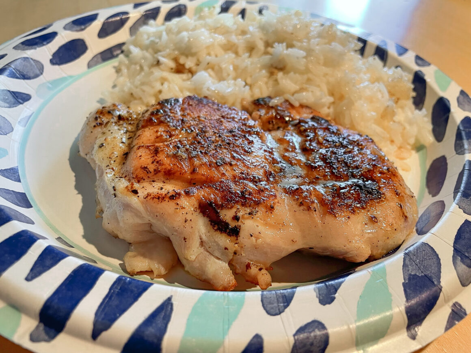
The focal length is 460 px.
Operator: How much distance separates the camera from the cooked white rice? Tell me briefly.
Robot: I'd estimate 23.3 centimeters.
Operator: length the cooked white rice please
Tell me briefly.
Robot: My estimate is 15.5 centimeters.
